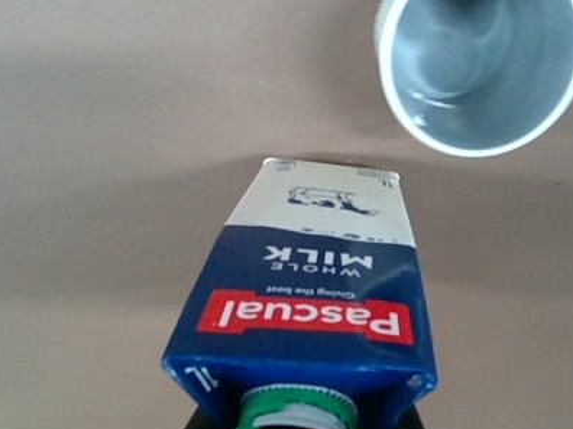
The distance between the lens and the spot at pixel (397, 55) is 28.9 cm.
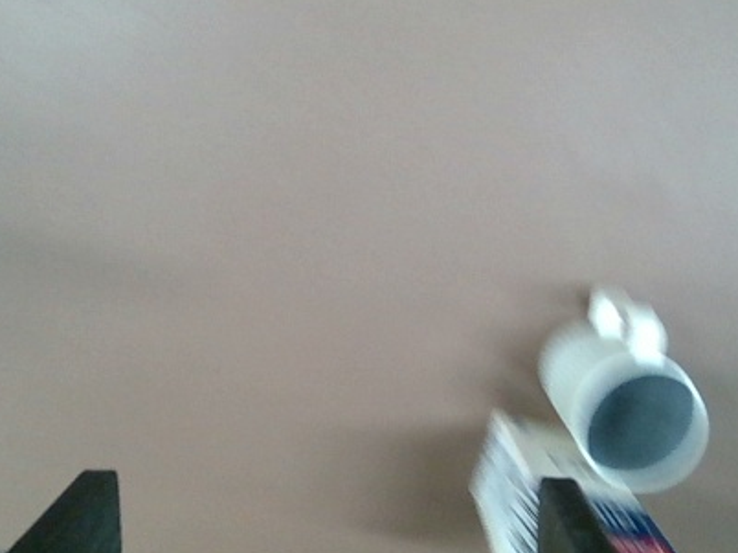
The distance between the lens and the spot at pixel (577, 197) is 51.3 cm.
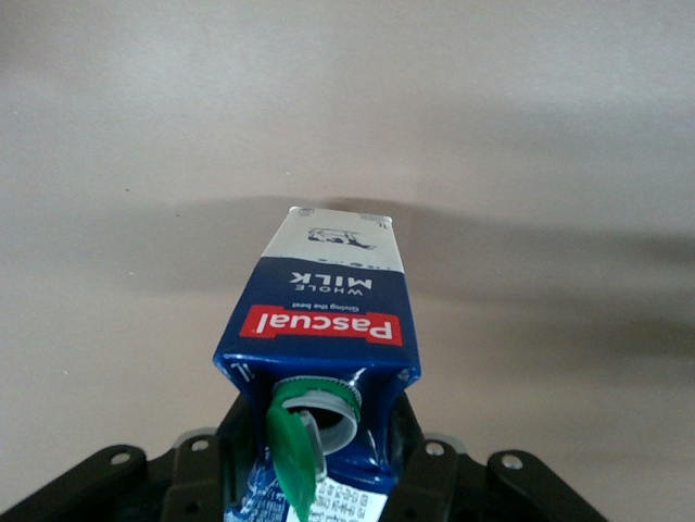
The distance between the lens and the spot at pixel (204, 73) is 33.3 cm.
